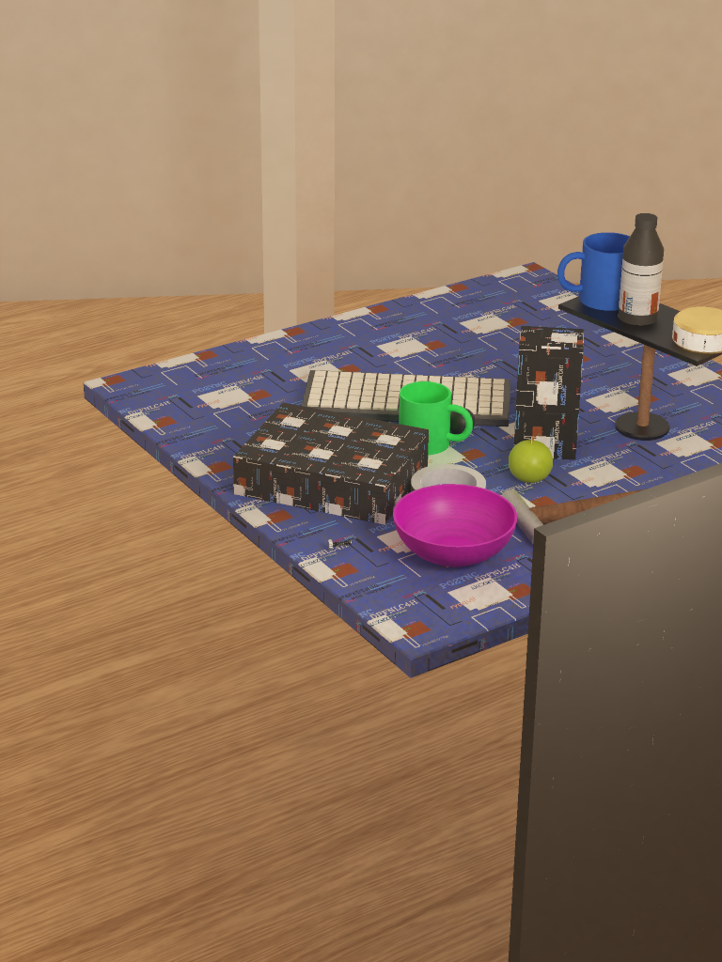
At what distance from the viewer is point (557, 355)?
8.844 feet

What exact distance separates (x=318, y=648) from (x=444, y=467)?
1.002 meters

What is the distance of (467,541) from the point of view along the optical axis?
2571mm

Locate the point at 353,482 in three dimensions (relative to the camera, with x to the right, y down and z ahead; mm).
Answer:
(-10, 2, 2600)

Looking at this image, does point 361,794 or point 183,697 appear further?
point 183,697

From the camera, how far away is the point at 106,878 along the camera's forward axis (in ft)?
10.094

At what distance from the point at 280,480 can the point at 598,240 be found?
0.591m

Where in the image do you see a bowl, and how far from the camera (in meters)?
(454,523), 2.596 meters

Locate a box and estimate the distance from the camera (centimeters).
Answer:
(331, 462), 263.7 centimeters

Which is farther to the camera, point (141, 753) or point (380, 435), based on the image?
point (141, 753)

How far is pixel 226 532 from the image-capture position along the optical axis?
13.075 ft

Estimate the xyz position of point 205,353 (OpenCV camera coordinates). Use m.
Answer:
(-0.239, -0.196, 3.057)

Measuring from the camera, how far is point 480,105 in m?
4.815

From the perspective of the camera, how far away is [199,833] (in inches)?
124.90

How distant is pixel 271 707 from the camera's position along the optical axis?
3469 millimetres

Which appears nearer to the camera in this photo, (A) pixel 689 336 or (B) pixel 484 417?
(A) pixel 689 336

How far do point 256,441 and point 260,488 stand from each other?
0.231 ft

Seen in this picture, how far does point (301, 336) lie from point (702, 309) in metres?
0.685

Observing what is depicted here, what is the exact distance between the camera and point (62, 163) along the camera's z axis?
15.693 ft
